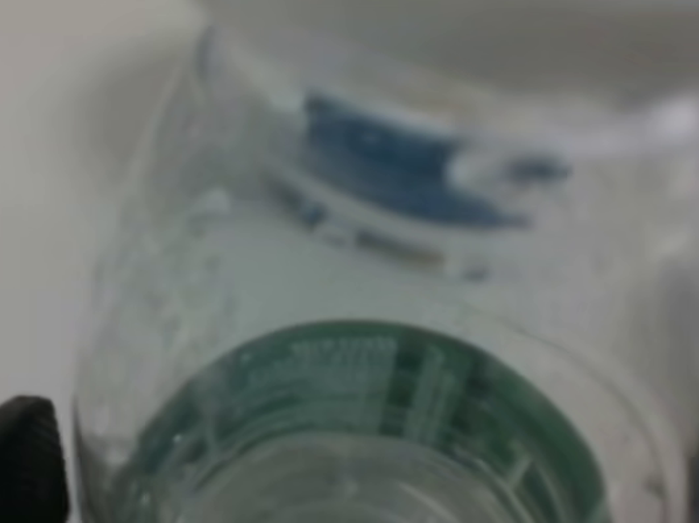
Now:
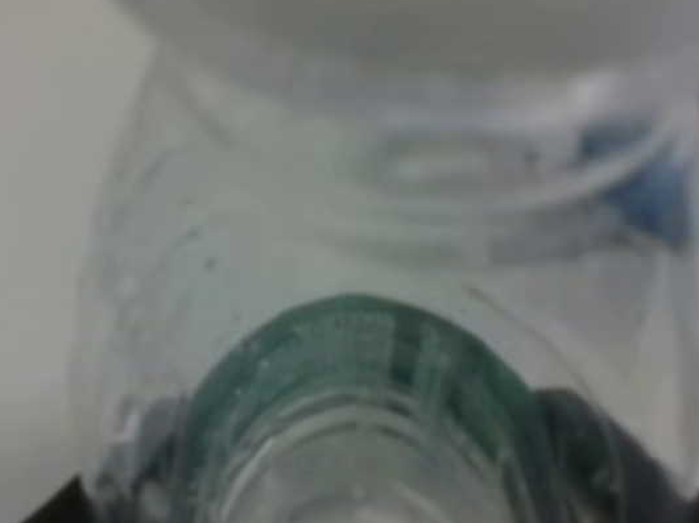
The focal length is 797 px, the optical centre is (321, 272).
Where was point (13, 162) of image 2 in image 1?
out of view
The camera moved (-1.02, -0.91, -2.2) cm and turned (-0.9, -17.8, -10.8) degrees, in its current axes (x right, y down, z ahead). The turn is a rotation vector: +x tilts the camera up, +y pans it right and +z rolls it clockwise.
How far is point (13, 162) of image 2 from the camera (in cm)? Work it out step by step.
Match in image 1: out of view, so can't triangulate
Depth ≈ 23.0 cm
